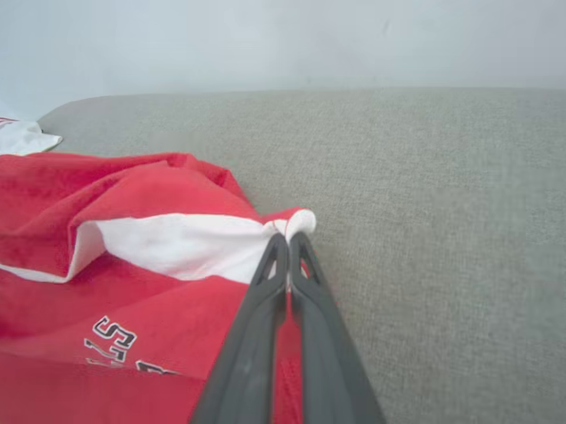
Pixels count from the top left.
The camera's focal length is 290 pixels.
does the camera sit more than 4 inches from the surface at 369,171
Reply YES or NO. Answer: YES
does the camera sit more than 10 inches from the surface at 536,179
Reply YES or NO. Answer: NO
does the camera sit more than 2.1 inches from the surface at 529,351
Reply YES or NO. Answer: YES
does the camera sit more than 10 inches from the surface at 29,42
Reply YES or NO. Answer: YES
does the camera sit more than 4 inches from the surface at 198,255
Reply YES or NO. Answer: YES
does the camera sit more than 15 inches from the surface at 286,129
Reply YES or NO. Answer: NO
